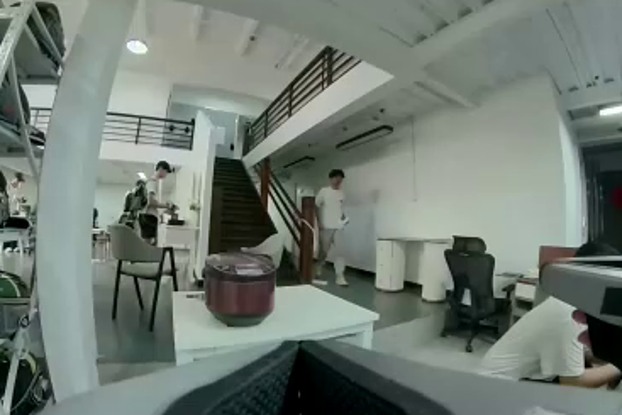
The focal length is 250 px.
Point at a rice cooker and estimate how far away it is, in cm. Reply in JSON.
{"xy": [238, 290], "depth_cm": 78.9}
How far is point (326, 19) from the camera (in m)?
1.657
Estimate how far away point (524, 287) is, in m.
1.859
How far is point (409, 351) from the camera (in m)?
2.116
